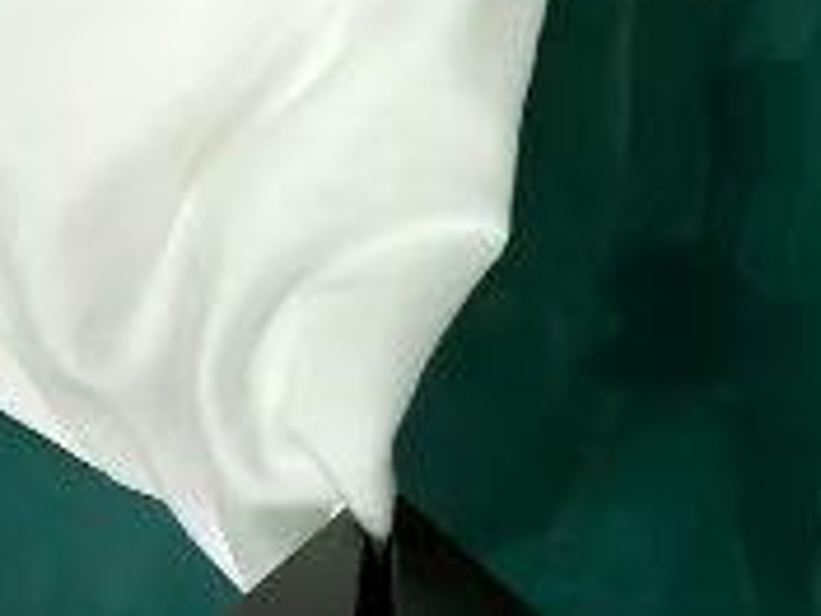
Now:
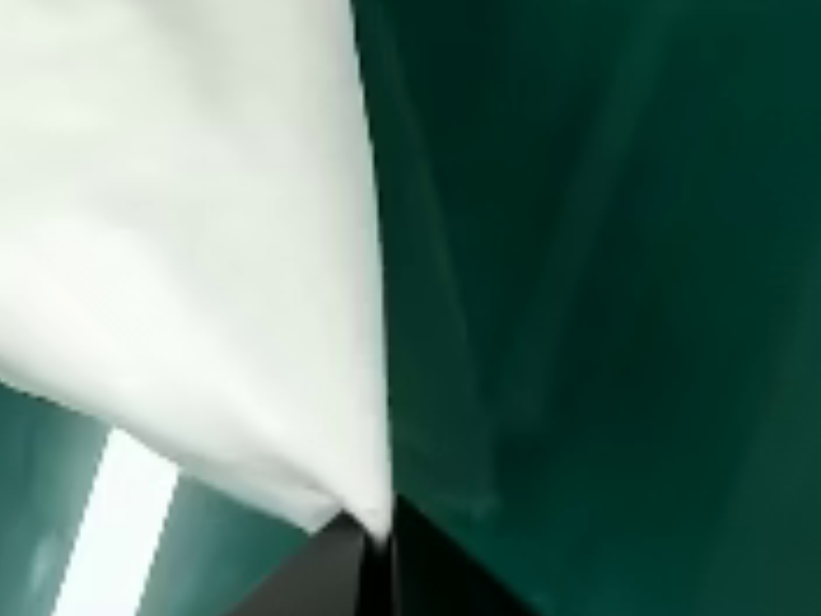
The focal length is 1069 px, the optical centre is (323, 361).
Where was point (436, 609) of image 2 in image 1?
on the gripper
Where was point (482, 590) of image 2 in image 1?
on the gripper
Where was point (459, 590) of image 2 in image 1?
on the gripper
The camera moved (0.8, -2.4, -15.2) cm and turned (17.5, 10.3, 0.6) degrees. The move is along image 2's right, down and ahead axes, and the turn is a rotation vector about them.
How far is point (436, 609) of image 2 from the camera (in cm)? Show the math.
Match in image 1: it moves with the camera, so can't triangulate
Depth by eye ~ 12.4 cm
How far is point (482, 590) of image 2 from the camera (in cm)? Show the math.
Match in image 1: it moves with the camera, so can't triangulate
Depth by eye ~ 12.8 cm
